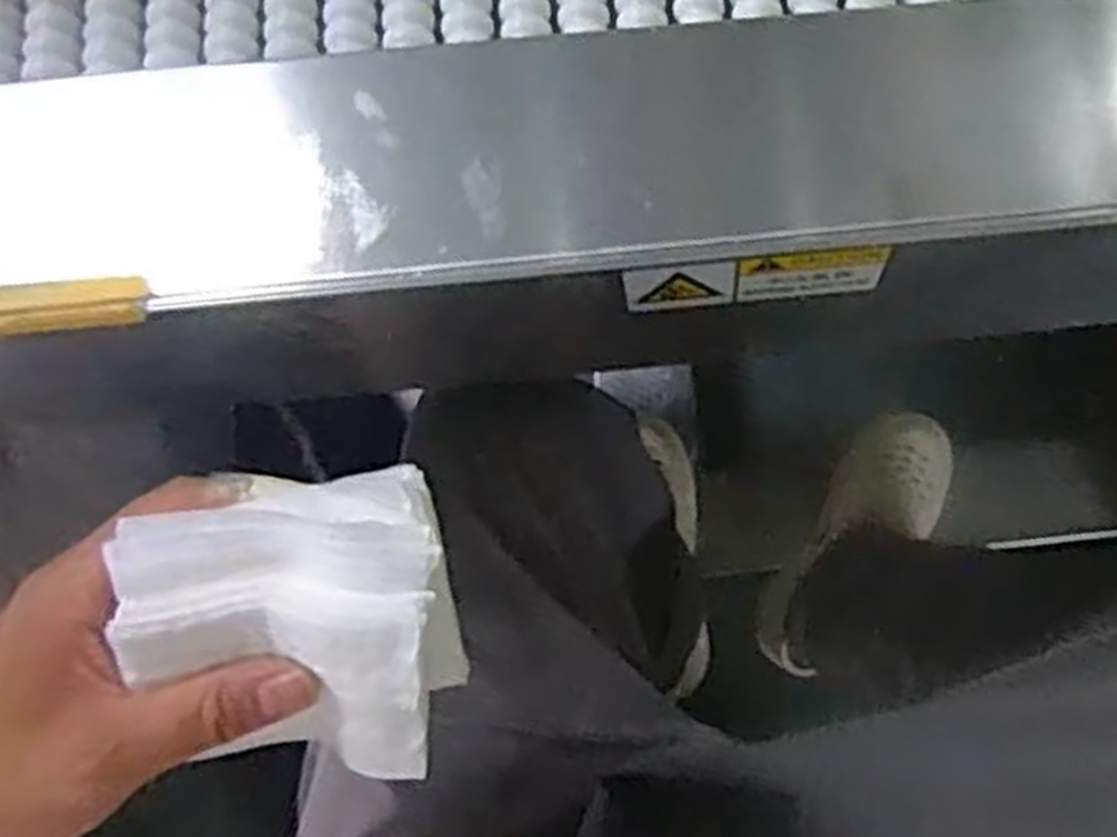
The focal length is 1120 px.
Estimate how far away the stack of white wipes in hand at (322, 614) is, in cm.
37.6
